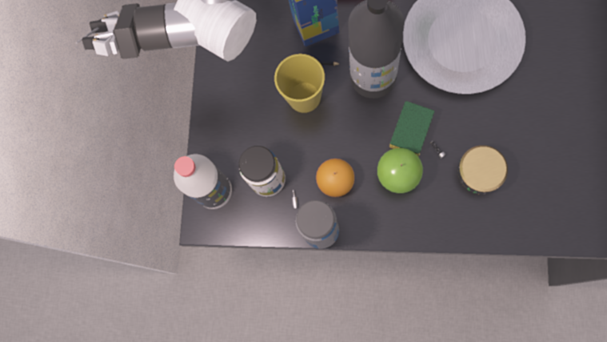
The jar seen at (317, 223) lies at roughly 1.03 meters from the camera.
The depth at pixel (465, 2) is 1.24 meters.
A string stretched from the sponge seen at (412, 127) to the cup seen at (300, 82) would measure 0.23 meters.
